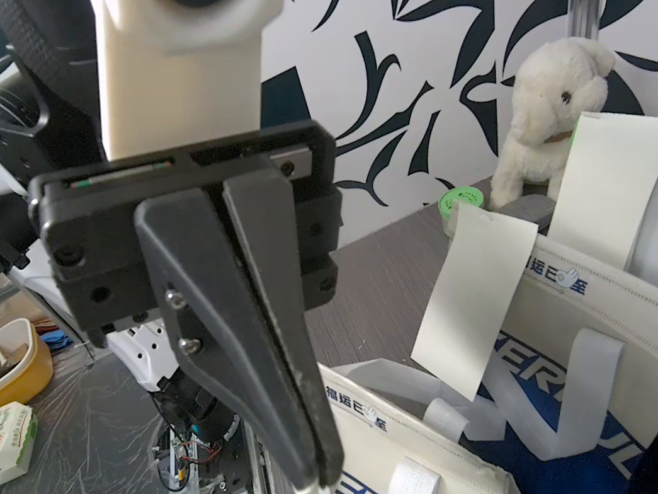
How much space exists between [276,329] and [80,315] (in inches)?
2.81

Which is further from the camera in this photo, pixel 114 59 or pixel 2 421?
pixel 2 421

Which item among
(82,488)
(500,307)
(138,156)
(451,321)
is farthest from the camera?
(82,488)

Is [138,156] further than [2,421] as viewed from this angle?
No

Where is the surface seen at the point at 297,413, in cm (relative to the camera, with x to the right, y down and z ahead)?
(-0.8, 3.8, 10.0)

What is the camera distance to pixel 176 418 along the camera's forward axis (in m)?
0.489

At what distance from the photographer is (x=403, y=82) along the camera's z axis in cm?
74.6

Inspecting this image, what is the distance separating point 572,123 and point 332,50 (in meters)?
0.353

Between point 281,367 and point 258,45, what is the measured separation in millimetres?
84

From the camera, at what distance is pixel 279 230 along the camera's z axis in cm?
12.4

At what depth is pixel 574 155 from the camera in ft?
1.339

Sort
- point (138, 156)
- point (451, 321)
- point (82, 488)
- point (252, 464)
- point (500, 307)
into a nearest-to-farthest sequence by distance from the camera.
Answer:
point (138, 156), point (500, 307), point (451, 321), point (252, 464), point (82, 488)

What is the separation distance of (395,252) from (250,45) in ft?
2.091

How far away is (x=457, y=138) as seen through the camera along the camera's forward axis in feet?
2.723

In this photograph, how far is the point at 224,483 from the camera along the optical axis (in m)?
0.510

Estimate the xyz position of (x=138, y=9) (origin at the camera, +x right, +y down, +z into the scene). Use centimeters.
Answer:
(-4.1, -4.6, 9.1)

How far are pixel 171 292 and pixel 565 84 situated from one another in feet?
1.971

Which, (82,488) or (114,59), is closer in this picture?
(114,59)

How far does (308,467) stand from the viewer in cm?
9.6

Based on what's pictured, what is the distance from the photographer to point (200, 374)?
132 millimetres

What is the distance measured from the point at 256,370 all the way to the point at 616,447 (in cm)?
29.7

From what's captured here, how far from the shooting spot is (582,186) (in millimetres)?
408

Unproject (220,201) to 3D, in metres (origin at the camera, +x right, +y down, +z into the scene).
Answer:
(-0.034, -0.012, 0.129)
